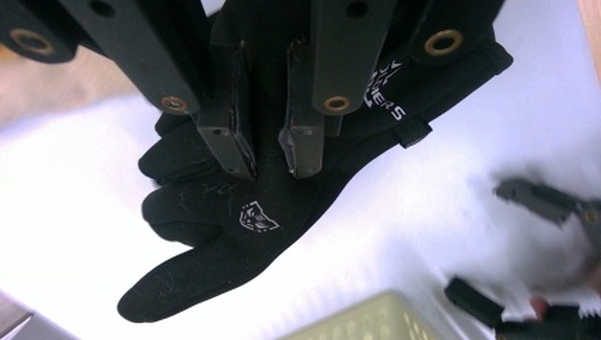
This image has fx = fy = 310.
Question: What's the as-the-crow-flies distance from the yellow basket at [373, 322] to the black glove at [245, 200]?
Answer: 17.3 centimetres

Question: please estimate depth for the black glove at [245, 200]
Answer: 13.4 centimetres

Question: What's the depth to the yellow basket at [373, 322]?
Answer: 24.3 centimetres

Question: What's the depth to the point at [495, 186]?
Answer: 21.1 centimetres

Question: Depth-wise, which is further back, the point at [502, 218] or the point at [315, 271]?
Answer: The point at [315, 271]

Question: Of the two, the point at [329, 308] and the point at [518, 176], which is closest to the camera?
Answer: The point at [518, 176]

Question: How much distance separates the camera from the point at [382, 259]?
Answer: 24.9 centimetres

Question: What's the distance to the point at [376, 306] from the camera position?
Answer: 25.4 centimetres

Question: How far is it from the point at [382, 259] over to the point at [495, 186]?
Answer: 10.0 centimetres

